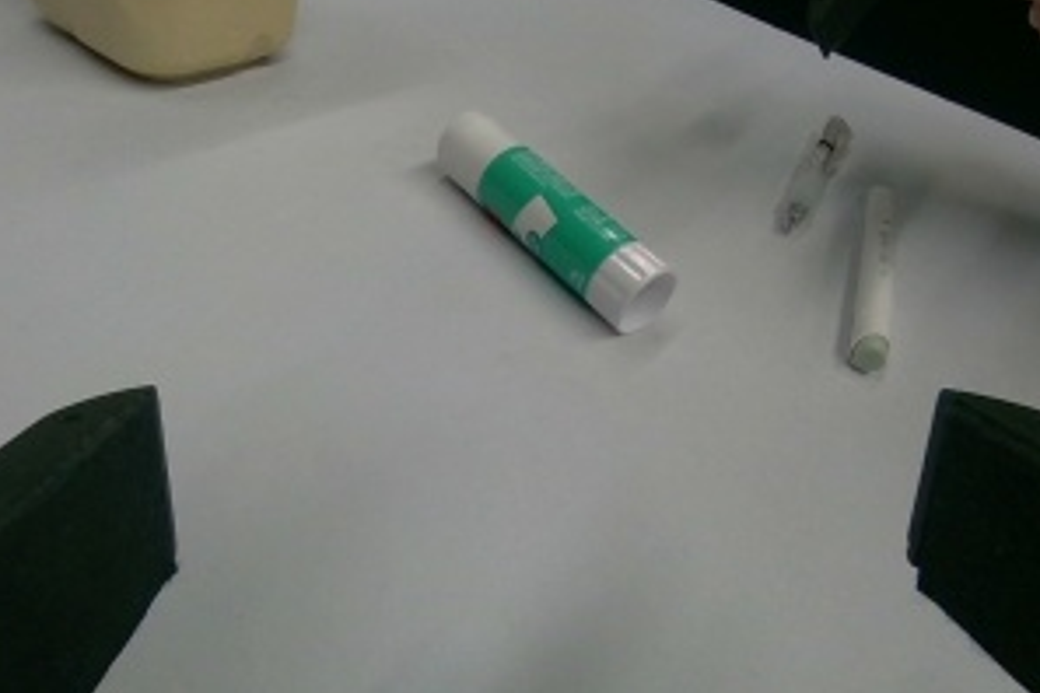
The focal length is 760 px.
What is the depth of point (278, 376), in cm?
19.4
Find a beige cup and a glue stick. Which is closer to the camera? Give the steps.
Beige cup: at (180, 8), depth: about 26.4 cm
Glue stick: at (569, 232), depth: about 23.7 cm
Depths: 23.7 < 26.4
Answer: glue stick
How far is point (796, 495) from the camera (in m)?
0.207
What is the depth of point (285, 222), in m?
0.242
